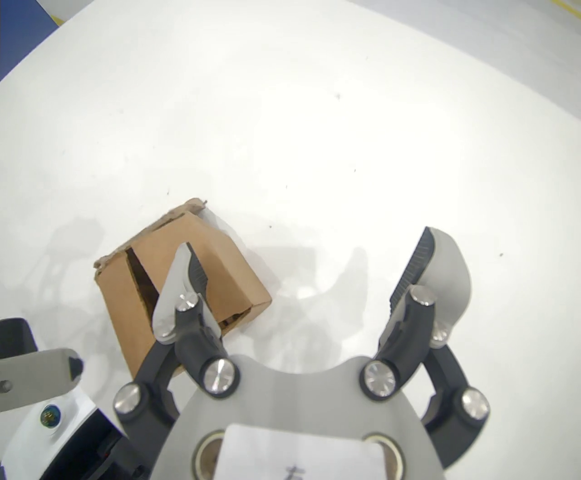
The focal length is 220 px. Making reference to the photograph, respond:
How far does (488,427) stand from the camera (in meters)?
0.170

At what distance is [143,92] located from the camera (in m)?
0.273

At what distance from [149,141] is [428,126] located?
33.5 centimetres

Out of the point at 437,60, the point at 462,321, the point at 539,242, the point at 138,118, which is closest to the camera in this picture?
the point at 462,321

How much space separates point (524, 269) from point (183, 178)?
369 mm

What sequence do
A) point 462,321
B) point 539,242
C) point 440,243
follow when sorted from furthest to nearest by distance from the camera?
1. point 539,242
2. point 462,321
3. point 440,243

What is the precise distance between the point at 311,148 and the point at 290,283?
15.1 cm

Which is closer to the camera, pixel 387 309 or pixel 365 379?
pixel 365 379

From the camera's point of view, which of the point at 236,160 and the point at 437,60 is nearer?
the point at 236,160

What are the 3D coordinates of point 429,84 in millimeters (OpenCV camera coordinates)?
(168, -185, 275)

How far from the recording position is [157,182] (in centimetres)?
23.5

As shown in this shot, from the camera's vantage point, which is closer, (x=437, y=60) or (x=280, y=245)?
(x=280, y=245)

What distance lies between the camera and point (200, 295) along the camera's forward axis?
0.275ft

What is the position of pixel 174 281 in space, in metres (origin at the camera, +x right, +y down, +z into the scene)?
(-0.052, 0.022, 0.088)

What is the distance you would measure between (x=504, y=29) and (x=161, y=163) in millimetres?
550

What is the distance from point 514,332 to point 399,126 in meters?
0.242

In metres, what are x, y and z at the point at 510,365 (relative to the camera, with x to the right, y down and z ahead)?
(0.193, 0.126, 0.185)

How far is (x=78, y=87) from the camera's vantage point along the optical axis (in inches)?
11.04

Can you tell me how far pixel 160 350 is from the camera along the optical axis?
7.3 centimetres

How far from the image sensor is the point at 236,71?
0.923ft

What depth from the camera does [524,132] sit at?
0.256 metres

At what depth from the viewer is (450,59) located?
0.947 feet

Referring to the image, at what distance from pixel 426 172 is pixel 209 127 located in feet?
0.837
